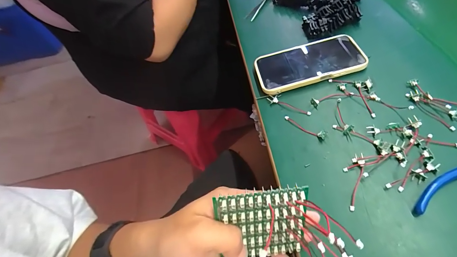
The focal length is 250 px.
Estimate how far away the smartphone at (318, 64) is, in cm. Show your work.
Edges: (258, 78), (361, 49)
Actual span across the line of sight ≈ 17.4 cm
Span in pixels = √((361 - 258)² + (78 - 49)²) = 107 px
Depth = focal length × actual span / span in pixels = 250 × 17.4 / 107 = 40.7 cm
